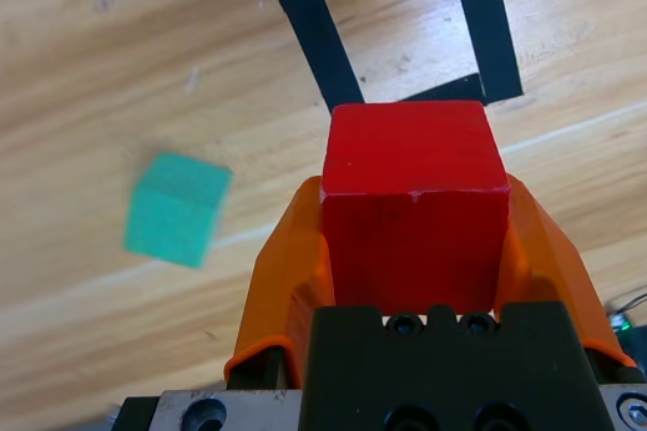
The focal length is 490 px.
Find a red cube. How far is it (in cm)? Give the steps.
Position in the image: (412, 199)
Opposite edges: (322, 207), (509, 207)
Span in pixels = 509 − 322 = 187 px
Physical span ≈ 4.1 cm
Depth = focal length × physical span ÷ span in pixels = 490 × 4.1 ÷ 187 = 10.7 cm
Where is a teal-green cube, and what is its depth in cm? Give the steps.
Position in the image: (175, 211)
Opposite edges: (160, 259), (189, 157)
Span in pixels = √((189 − 160)² + (259 − 157)²) = 106 px
Physical span ≈ 5.6 cm
Depth = focal length × physical span ÷ span in pixels = 490 × 5.6 ÷ 106 = 25.9 cm
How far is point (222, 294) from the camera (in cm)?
31.8
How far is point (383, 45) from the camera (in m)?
0.25
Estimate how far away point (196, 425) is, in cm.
7.7
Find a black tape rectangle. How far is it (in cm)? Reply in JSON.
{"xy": [395, 1], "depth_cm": 23.8}
